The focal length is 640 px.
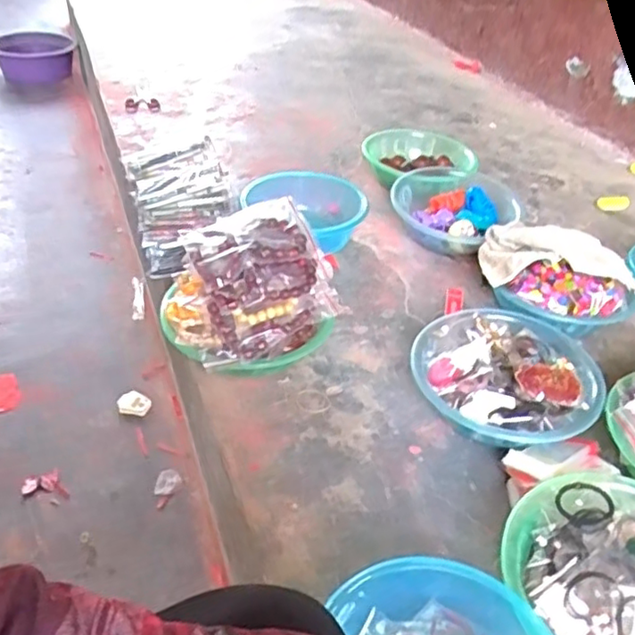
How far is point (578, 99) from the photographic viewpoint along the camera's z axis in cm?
164.8

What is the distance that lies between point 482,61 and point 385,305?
1.288 m

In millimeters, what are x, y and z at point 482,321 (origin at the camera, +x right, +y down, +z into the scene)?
(223, 5, 864)

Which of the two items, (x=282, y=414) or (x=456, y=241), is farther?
(x=456, y=241)

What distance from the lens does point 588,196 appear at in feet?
4.456

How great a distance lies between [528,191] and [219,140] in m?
0.685

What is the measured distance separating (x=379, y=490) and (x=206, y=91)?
3.775 ft

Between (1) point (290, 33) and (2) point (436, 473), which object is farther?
(1) point (290, 33)

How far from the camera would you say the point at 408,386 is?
89.6 centimetres

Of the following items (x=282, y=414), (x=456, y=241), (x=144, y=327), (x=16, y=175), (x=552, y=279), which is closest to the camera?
(x=282, y=414)

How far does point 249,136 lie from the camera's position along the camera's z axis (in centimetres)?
148.3

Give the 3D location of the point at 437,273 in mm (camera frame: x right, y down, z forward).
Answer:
(205, -76, 1093)

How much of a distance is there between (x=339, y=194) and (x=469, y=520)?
66.9 centimetres

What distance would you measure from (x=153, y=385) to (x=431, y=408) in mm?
508

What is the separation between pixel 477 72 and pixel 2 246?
4.707ft

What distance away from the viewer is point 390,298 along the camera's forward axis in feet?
3.368

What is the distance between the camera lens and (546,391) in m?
0.775

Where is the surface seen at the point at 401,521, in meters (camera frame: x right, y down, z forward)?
(0.095, 0.230, 0.721)

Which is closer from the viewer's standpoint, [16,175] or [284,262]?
[284,262]

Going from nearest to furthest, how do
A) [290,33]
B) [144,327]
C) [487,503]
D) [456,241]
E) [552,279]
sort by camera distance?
[487,503], [552,279], [456,241], [144,327], [290,33]

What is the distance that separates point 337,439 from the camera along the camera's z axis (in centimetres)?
80.9

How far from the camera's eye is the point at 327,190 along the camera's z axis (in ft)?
3.881

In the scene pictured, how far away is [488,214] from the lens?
3.828 ft
